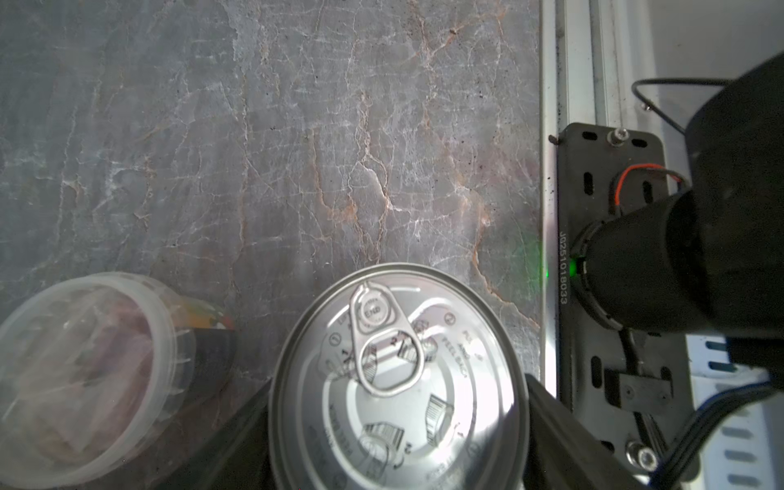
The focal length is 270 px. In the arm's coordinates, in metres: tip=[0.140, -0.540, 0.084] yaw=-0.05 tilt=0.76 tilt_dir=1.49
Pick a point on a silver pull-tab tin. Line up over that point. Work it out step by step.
Silver pull-tab tin: pixel (395, 381)
Where the gripper would land: (395, 392)
Offset right in the picture ≈ 0.000 m
Offset up in the picture ≈ 0.007 m
Picture right, in the arm's axes = (cos(yaw), sin(yaw)) = (cos(-0.05), sin(-0.05)) = (0.999, -0.050)
Picture up, in the arm's axes = (-sin(yaw), cos(yaw)) = (0.050, 0.999)
Move = offset right × picture right + offset up × picture up = 0.000 × (0.999, -0.050) + 0.007 × (0.050, 0.999) = (0.000, 0.007) m
Goal = tip + move = (0.140, -0.540) + (0.000, 0.007) = (0.140, -0.533) m
Distance to move = √(0.000² + 0.007²) = 0.007 m
Lined up before the move (within 0.02 m)? 0.007 < 0.02, so yes
